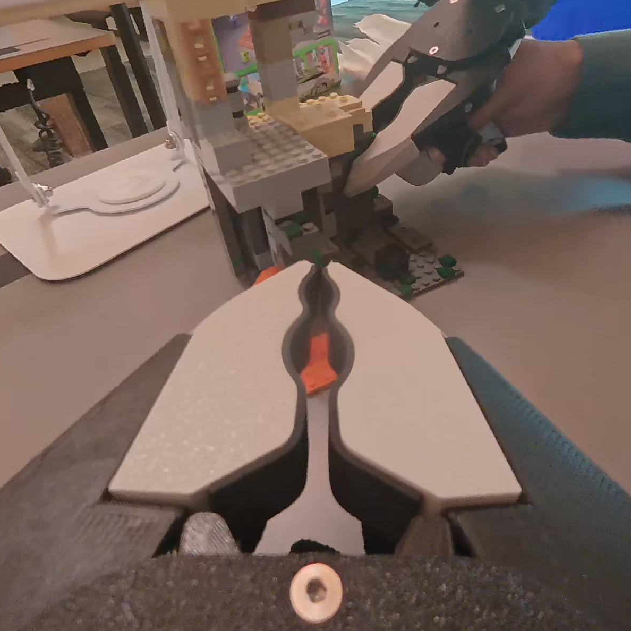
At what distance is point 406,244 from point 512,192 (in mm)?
118

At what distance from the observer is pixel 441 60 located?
0.261 metres

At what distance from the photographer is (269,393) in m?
0.081

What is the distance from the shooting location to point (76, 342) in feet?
0.881

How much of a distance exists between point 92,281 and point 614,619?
13.16 inches

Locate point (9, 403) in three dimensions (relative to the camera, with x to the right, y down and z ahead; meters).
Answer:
(-0.166, 0.047, 0.238)

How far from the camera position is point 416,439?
0.239 ft

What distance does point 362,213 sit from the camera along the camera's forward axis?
0.299m

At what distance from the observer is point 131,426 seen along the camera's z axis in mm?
75

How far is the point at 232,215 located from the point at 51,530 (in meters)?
0.214

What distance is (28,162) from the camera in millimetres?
2356

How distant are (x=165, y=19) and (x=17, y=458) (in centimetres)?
21.4

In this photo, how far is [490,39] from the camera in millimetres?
243

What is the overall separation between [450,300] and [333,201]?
0.101 m

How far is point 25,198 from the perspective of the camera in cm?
42.8

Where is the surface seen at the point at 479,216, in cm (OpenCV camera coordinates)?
(12.5, -7.6, 32.0)

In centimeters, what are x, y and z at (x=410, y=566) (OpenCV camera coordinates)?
(1.1, 3.0, 5.3)
